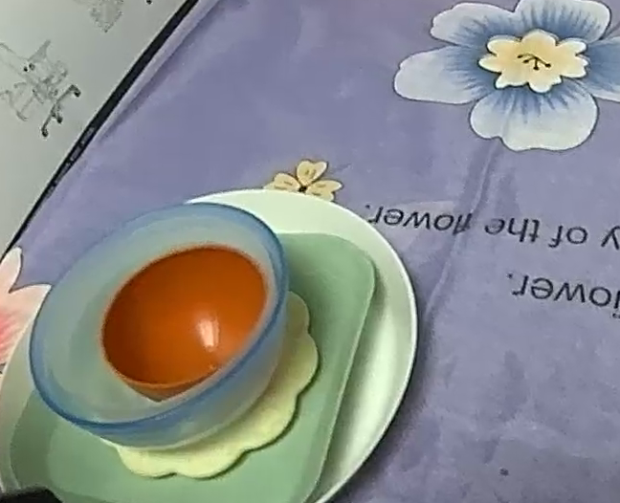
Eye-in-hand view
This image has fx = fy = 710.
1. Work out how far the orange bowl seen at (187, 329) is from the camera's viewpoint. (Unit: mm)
280 mm
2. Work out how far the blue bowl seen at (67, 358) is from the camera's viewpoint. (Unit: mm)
260 mm
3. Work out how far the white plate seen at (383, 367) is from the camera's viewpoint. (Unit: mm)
261 mm
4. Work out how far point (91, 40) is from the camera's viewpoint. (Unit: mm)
491 mm
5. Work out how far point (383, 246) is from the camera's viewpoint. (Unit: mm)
296 mm
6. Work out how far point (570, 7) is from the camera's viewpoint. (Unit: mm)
443 mm
